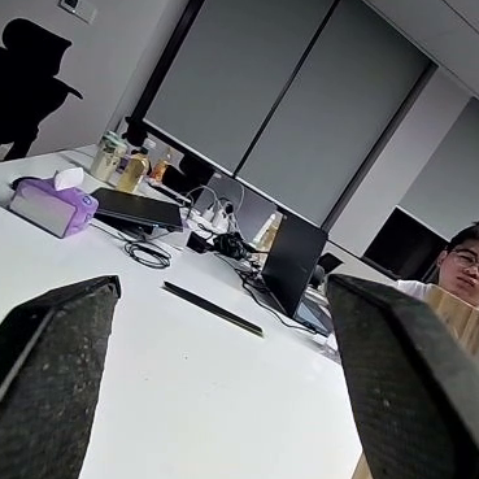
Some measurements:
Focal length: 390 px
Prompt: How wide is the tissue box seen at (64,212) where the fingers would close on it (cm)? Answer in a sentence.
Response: The span of the tissue box seen at (64,212) from edge to edge is 6.3 centimetres.

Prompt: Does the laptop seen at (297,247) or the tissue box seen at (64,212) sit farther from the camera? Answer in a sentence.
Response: When the laptop seen at (297,247) and the tissue box seen at (64,212) are compared by camera distance, the farther is the laptop.

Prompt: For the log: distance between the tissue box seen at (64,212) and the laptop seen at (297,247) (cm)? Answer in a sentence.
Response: Taking depth into account, the tissue box seen at (64,212) and the laptop seen at (297,247) are 63.1 centimetres apart.

